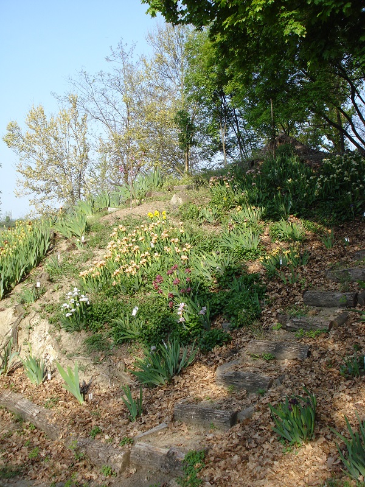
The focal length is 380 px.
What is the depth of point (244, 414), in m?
3.656
